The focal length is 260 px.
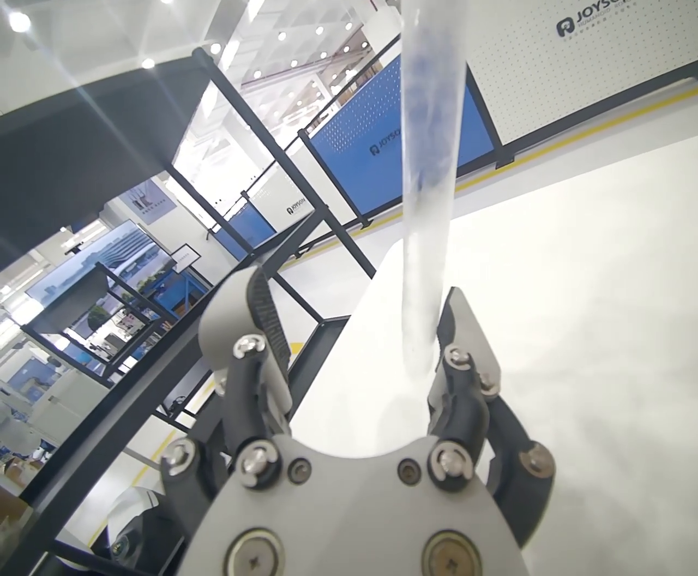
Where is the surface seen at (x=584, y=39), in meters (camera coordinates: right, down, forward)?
(1.285, -1.395, 1.249)

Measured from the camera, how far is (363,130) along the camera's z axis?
7.120ft

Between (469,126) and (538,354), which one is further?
(469,126)

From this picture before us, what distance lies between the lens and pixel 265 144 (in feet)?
1.683

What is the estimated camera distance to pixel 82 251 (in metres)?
2.854

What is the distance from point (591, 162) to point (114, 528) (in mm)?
2742

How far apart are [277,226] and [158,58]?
364.8cm

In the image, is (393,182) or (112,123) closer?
(112,123)

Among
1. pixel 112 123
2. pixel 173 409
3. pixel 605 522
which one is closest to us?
pixel 605 522

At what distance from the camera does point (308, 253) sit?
3.368m

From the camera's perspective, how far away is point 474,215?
0.355 metres

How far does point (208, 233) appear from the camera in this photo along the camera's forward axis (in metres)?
4.064

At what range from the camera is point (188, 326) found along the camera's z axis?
65.3cm

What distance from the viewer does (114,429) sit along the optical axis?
28.9cm

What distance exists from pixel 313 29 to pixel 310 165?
3499 millimetres

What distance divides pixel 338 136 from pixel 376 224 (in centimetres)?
85.9

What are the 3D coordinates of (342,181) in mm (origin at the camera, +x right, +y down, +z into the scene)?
(-131, -1060, 2590)
